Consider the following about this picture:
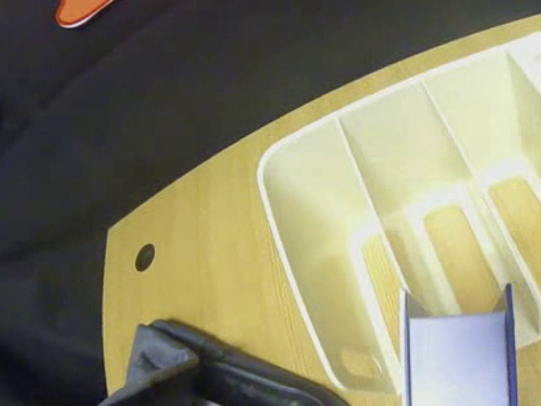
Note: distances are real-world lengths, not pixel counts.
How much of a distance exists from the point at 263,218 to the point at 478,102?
0.346 metres

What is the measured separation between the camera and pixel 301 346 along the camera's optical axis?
1.482ft

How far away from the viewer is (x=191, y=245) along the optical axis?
2.178ft

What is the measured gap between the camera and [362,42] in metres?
0.557

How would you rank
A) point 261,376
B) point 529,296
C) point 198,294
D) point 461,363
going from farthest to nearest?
1. point 198,294
2. point 261,376
3. point 529,296
4. point 461,363

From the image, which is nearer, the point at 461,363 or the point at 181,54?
the point at 461,363

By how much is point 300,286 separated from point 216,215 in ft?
1.166

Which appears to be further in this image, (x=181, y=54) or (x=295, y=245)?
(x=181, y=54)

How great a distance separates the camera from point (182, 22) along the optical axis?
49.1 cm

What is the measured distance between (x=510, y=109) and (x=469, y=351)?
0.311 meters

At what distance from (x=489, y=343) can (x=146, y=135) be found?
648 mm

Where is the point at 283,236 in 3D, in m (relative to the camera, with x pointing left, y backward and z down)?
(-0.011, -0.354, 0.031)

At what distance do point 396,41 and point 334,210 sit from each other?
0.318 m

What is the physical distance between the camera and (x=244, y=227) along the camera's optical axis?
1.996 feet

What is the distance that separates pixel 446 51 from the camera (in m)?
0.557

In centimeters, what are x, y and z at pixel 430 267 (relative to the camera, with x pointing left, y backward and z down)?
(-16.0, -39.5, 7.4)

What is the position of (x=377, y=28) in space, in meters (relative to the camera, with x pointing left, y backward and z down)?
(-0.123, -0.533, -0.279)

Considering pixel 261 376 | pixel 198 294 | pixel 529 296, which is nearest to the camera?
pixel 529 296

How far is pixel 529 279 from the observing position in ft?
1.051

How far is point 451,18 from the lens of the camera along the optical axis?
1.691 feet

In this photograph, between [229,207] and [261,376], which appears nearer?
[261,376]

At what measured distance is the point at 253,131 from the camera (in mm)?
701

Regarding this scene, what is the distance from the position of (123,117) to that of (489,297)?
0.582m
